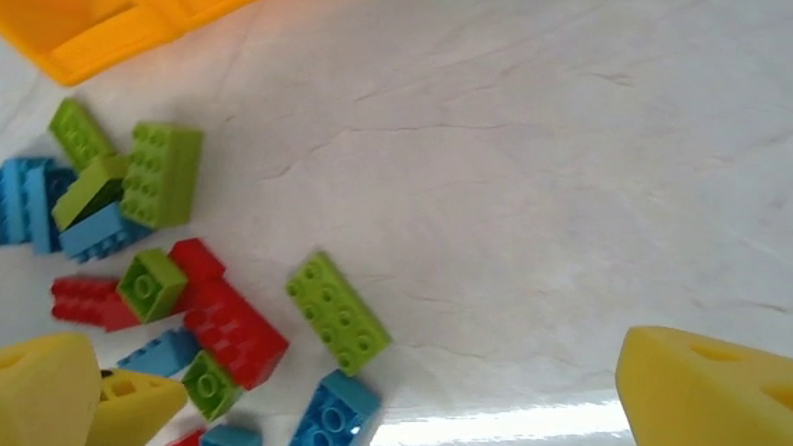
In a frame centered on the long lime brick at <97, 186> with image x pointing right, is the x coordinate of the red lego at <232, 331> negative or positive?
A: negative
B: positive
B
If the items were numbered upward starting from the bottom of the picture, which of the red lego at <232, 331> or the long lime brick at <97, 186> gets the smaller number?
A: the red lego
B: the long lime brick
A
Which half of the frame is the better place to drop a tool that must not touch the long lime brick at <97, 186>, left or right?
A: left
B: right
B
